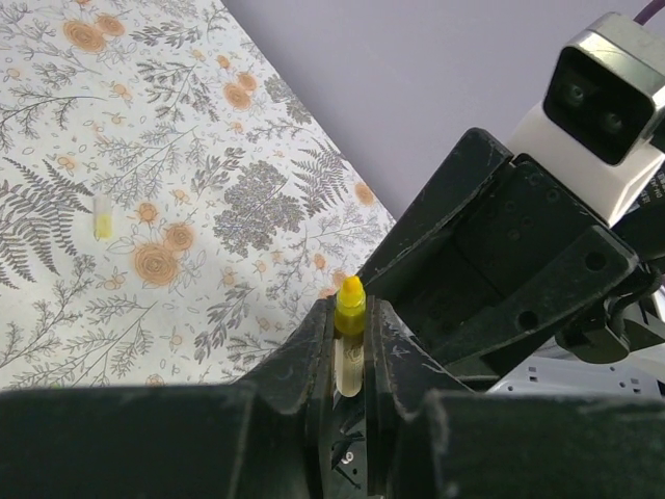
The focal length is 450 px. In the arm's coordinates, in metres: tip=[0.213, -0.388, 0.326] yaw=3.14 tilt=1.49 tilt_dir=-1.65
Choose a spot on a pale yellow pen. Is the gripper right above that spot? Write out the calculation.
Pale yellow pen: pixel (349, 308)
Spot straight below the gripper: (81, 444)
Error right in the image ≈ -0.017 m, ignoring height (the point only appears right of the landing spot because of the viewpoint)
Error up in the image ≈ -0.011 m, ignoring height (the point only appears above the landing spot because of the viewpoint)
Image right, in the arm's axes = (cos(yaw), sin(yaw)) = (cos(3.14), sin(3.14)) = (-1.000, 0.002)
Image up, in the arm's axes = (-sin(yaw), cos(yaw)) = (-0.002, -1.000)
Move = error right × image right + error up × image up = -0.017 × (-1.000, 0.002) + (-0.011) × (-0.002, -1.000) = (0.017, 0.011) m
Target = tip + move = (0.213, -0.388) + (0.017, 0.011) = (0.230, -0.377) m
Distance to move = √(0.017² + 0.011²) = 0.02025 m
Lined up (within 0.02 m)? 0.02025 ≥ 0.02, so no
